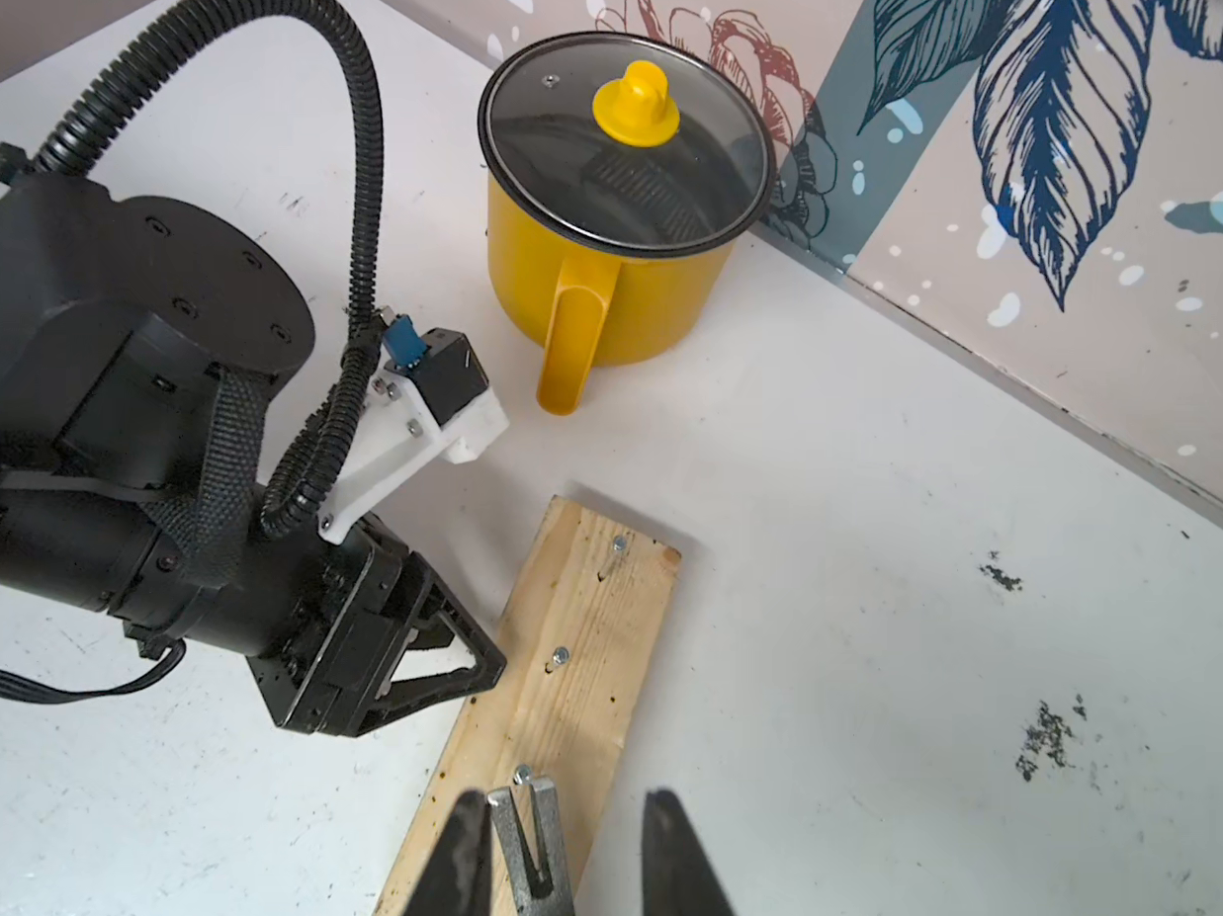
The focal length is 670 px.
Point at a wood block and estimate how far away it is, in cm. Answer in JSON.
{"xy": [595, 583], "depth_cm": 35.3}
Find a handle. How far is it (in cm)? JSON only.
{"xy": [588, 270], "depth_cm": 34.6}
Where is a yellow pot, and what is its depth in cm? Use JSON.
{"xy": [621, 138], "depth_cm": 36.7}
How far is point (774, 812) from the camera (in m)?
0.355
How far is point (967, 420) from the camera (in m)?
0.489
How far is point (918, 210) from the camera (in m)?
0.501
